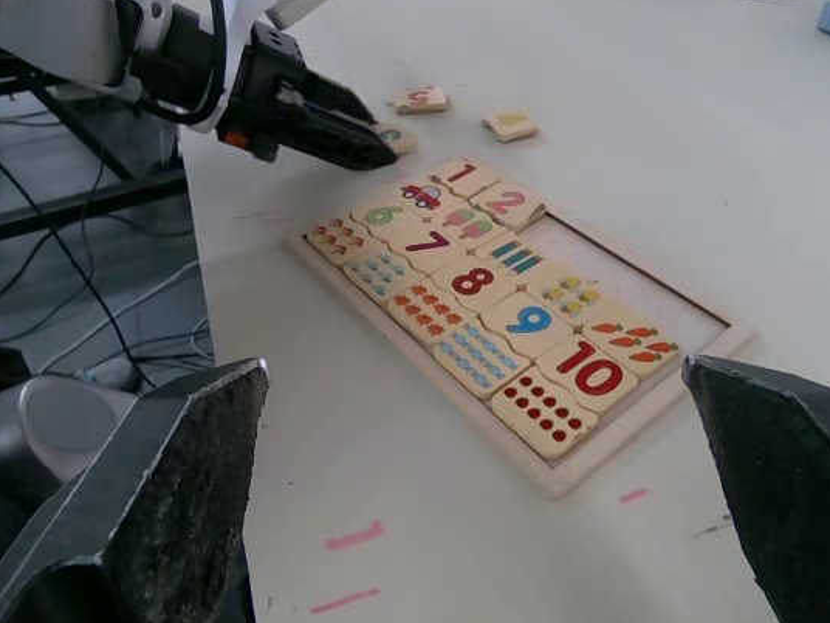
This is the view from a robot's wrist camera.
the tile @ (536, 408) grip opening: 36mm
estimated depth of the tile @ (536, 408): 239mm
